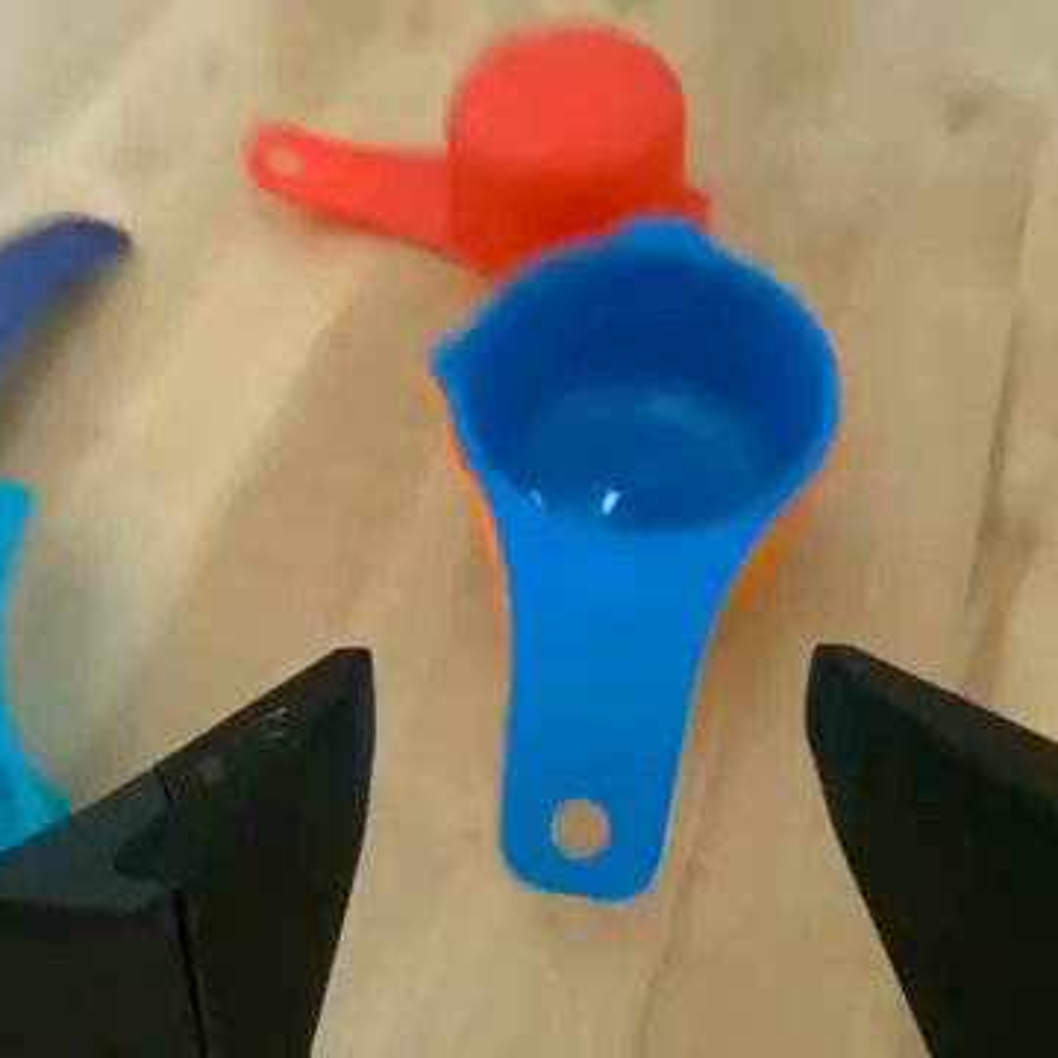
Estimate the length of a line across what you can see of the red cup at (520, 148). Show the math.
Real size ~ 12.4 cm
Opposite edges: (296, 205), (684, 108)
Size in pixels = sqrt((684 - 296)**2 + (205 - 108)**2) = 400 px
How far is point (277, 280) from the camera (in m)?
0.301
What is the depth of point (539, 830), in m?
0.174
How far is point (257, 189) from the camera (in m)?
0.323
